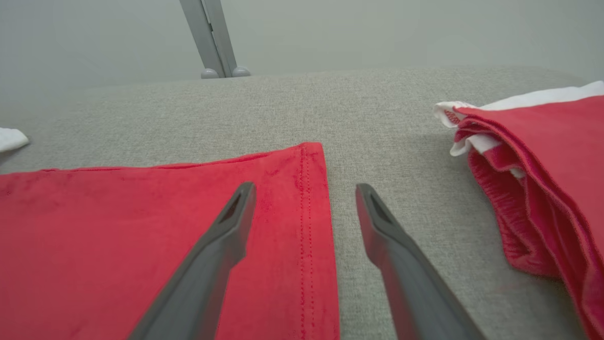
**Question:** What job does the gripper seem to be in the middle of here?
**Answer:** It seems to be handling or folding pieces of red cloth.

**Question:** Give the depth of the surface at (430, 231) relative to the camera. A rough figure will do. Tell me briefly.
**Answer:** It's roughly 143 mm from the lens.

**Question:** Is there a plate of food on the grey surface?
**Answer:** No, there isn't.

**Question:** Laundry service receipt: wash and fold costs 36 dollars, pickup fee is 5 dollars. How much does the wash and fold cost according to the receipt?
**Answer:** 36 dollars

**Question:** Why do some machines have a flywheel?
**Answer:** A flywheel stores rotational energy and helps keep the machine's speed steady.

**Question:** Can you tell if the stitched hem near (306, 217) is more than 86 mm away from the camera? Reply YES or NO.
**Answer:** YES

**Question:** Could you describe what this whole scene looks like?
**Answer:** A red cloth with a stitched edge lies flat on a grey, fabric-like surface, and more red and white cloth is bunched up on the right. Two dark gripper fingers reach in from the bottom, and a grey metal post stands in the background against a pale wall.

